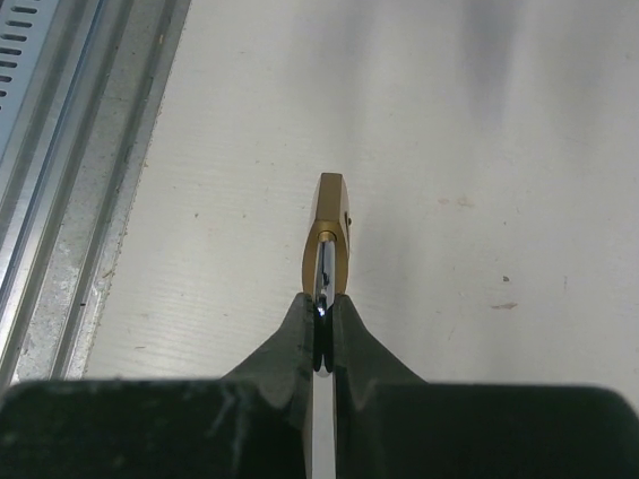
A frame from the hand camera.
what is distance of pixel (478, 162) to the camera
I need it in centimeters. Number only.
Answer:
28.0
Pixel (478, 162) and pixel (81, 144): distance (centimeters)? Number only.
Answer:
25.5
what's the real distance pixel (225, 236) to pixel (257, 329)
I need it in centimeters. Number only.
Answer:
5.9
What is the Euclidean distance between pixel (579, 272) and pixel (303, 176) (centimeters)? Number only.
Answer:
17.9
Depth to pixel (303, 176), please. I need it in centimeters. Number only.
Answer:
27.7
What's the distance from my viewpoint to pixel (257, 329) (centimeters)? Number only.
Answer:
25.4
